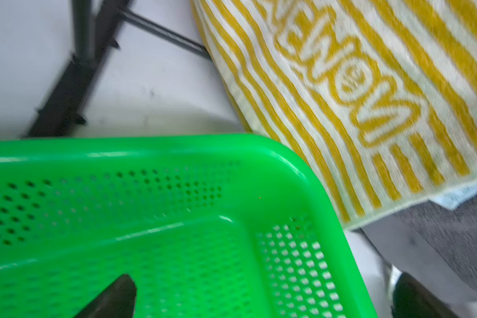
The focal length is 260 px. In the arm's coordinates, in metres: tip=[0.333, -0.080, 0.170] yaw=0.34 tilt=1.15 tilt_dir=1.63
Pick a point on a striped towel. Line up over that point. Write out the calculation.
Striped towel: pixel (417, 28)
Going straight down, the gripper lands at: (155, 310)
Gap right in the picture ≈ 0.083 m
Gap up in the picture ≈ 0.137 m
Picture right, in the arm's axes = (cos(yaw), sin(yaw)) = (cos(0.34), sin(0.34)) = (0.943, 0.333)
Picture up, in the arm's axes = (-sin(yaw), cos(yaw)) = (-0.333, 0.943)
Move = gap right × picture right + gap up × picture up = 0.083 × (0.943, 0.333) + 0.137 × (-0.333, 0.943) = (0.033, 0.157) m
New position = tip + move = (0.333, -0.080) + (0.033, 0.157) = (0.366, 0.077) m
Distance to move = √(0.033² + 0.157²) = 0.160 m
Already lined up (within 0.02 m)? 0.160 ≥ 0.02, so no
